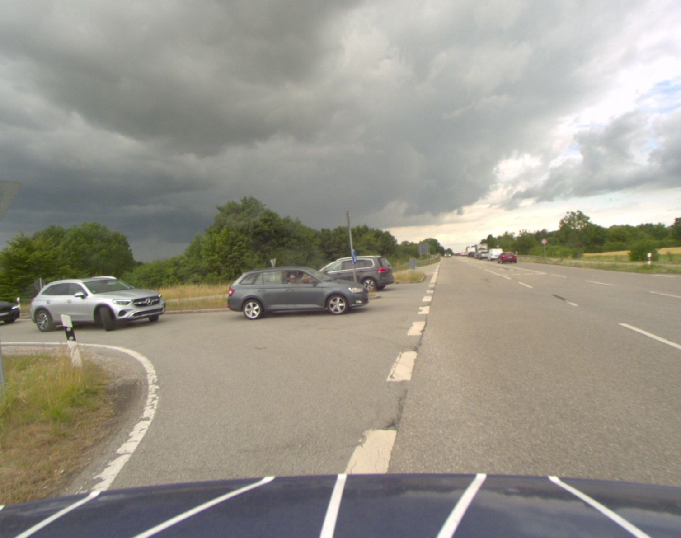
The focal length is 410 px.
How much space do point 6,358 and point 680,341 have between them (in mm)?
13779

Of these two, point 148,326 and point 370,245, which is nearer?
point 148,326

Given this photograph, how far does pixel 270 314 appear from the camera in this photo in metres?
11.8

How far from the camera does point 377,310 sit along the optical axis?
512 inches

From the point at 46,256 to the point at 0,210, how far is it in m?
37.2

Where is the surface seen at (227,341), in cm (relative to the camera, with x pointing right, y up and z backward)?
(-259, -166, -942)

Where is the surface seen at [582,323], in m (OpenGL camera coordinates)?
(5.27, -1.18, -8.93)

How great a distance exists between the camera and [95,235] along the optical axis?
4214cm

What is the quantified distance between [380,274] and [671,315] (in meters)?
10.7

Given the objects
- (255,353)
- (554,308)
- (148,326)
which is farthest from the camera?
(148,326)

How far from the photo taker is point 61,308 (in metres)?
12.8

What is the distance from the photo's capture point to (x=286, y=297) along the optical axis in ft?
38.5

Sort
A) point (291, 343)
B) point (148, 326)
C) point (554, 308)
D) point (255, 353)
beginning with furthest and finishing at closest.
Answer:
1. point (148, 326)
2. point (554, 308)
3. point (291, 343)
4. point (255, 353)

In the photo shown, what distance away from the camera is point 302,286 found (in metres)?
13.0

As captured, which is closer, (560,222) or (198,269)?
(198,269)

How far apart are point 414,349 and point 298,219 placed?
138 feet

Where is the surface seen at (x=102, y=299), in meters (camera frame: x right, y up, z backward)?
(-7.02, -0.90, -12.19)

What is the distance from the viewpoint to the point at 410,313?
11716 mm

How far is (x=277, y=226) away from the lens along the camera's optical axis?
45.8m

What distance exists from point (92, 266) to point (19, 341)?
33.0 metres

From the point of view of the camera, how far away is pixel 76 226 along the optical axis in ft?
143

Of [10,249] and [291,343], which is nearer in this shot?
[291,343]

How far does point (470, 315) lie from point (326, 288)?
13.0ft
